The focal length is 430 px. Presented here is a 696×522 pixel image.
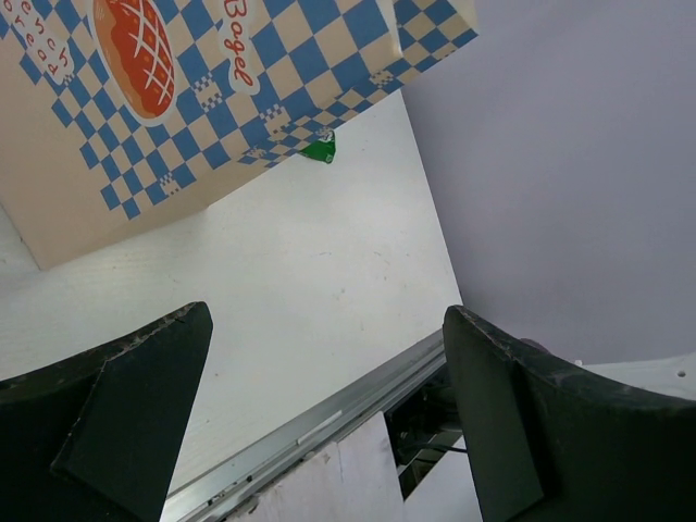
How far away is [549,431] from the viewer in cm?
7.4

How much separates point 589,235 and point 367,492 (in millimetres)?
535

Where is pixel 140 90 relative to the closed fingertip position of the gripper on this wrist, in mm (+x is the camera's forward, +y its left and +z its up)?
(32, 80, 91)

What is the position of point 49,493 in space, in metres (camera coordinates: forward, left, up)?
(0.072, 0.049, -0.039)

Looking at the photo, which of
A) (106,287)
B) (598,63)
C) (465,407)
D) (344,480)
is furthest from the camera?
(598,63)

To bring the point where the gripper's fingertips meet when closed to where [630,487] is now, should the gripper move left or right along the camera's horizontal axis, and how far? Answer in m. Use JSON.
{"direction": "right", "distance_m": 0.045}

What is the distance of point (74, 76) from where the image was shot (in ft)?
0.641

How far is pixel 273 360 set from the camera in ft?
1.371

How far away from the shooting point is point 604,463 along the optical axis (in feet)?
0.195

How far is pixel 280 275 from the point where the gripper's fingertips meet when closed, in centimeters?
30.6

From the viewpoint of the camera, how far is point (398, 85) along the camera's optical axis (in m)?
0.244

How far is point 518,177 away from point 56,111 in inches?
27.88

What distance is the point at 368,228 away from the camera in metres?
0.599

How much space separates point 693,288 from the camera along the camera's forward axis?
626mm

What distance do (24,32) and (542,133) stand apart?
2.370ft

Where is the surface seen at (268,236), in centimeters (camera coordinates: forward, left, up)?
(45.1, 7.6, 3.0)

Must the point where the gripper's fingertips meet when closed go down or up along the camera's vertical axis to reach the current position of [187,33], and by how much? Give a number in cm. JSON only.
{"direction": "up", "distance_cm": 10.4}

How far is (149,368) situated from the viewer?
105mm

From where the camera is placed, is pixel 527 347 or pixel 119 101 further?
pixel 119 101

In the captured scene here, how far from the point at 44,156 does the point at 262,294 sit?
0.230 meters

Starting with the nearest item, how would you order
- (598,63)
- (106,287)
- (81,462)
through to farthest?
1. (81,462)
2. (106,287)
3. (598,63)

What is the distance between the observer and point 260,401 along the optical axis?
0.395 metres

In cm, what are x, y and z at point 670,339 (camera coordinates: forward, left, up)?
(65.1, -51.0, -11.6)

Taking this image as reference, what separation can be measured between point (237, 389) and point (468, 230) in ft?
1.890

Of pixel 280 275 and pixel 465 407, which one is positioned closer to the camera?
pixel 465 407

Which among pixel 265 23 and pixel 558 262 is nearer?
pixel 265 23

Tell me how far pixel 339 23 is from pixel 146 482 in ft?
0.461
